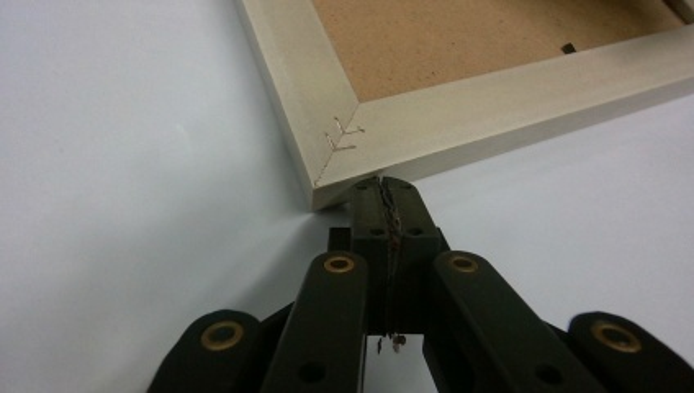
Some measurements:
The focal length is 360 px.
Tell me how far into the scene the spot at <92, 357> sits, measured from the camera. Give it in centimeters.
Answer: Close to 11.6 centimetres.
How much deeper does the spot at <572, 82> sit in the image than the spot at <215, 290> (centimeters)?
Answer: Something like 3.2 centimetres.
what depth is the spot at <143, 190> at
Give it in centimeters.
Answer: Maybe 14.0 centimetres.
From the spot at <215, 290>, how far is the spot at <48, 190> (centimeters)?
Answer: The distance is about 7.7 centimetres.
What is the depth value of the spot at <48, 190> (centimeters)?
Answer: I'd say 13.5 centimetres.
